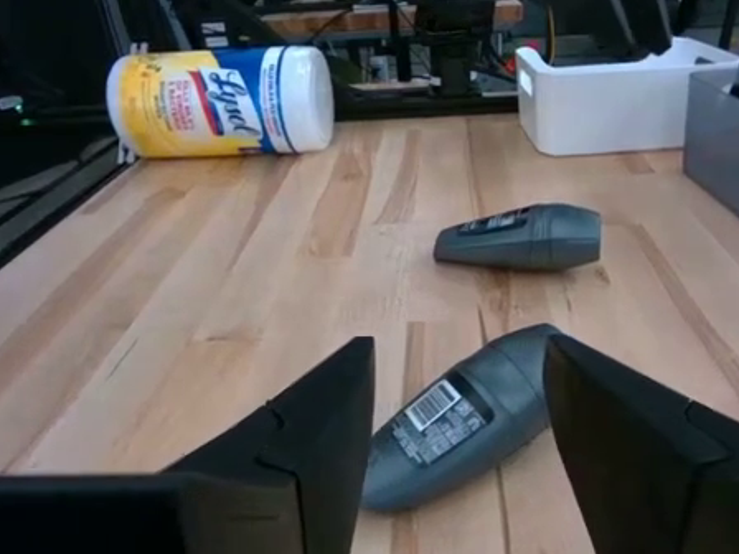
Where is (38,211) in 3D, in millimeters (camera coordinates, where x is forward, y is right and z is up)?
(520, -302, 60)

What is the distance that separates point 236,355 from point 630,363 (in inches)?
8.60

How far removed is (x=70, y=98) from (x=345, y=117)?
39.2cm

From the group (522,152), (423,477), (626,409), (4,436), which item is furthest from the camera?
(522,152)

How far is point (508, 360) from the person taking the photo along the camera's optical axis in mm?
228

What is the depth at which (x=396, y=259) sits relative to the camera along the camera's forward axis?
38.6cm

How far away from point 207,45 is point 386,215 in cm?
37.6

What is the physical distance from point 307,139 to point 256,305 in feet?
0.868

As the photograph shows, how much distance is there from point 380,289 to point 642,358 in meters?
0.165

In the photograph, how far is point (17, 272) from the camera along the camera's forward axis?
429 mm

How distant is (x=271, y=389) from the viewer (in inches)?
11.42

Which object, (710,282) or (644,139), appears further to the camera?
(644,139)

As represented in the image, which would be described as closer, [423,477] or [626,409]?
[626,409]

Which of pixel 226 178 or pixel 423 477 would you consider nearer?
pixel 423 477

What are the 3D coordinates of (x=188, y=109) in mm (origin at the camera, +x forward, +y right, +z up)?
(548, -177, 166)

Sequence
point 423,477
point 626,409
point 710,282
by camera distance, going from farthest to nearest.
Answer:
point 710,282 → point 423,477 → point 626,409

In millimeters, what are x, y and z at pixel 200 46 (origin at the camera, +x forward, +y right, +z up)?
(661, -201, 277)

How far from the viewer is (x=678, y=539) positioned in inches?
2.38

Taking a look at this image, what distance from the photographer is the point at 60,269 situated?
0.425m

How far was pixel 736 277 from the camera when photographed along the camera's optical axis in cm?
32.3

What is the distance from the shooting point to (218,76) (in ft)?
1.759

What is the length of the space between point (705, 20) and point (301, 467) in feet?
15.805

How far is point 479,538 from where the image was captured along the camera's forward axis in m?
0.207
